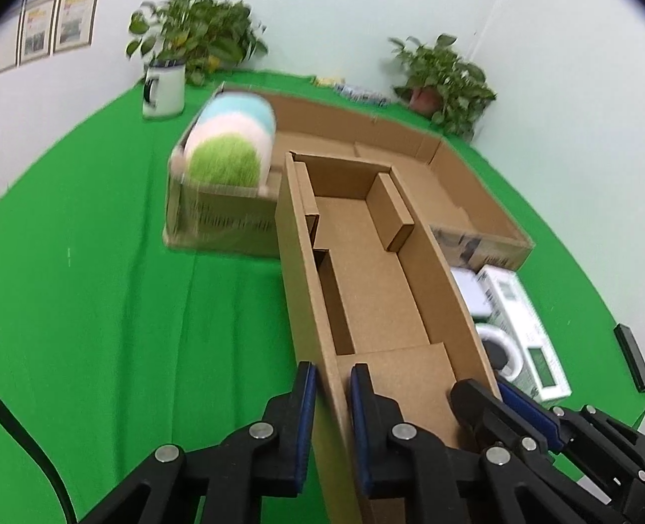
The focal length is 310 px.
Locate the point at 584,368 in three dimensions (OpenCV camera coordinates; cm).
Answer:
(38.7, 14.8, 30.8)

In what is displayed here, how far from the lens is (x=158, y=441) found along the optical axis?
150 mm

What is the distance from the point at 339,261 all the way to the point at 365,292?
0.03 meters

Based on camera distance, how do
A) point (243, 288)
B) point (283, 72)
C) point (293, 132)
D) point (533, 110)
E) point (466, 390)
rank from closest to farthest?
point (466, 390), point (243, 288), point (293, 132), point (533, 110), point (283, 72)

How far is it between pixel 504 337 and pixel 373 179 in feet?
0.56

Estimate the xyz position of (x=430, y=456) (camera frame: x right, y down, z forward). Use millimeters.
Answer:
(26, 47, 60)

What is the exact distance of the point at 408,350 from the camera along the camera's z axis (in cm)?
15.6

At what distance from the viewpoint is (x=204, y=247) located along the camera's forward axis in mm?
273

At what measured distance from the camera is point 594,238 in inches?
21.94

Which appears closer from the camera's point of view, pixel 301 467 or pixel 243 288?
pixel 301 467

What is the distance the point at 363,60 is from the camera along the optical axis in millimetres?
1142

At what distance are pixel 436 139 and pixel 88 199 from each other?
24.25 inches

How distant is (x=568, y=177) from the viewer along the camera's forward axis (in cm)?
64.7

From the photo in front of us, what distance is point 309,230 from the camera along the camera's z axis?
0.18 metres

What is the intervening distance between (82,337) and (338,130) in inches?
20.77

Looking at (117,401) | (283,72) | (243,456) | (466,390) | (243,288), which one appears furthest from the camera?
(283,72)

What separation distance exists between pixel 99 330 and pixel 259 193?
172 millimetres

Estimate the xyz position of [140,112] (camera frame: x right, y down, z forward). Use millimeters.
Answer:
(-394, -333, 522)

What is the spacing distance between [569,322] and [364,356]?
45.5 cm

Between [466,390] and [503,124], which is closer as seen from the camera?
[466,390]

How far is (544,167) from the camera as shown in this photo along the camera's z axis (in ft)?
2.41

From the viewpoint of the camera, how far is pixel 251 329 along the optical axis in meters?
0.23
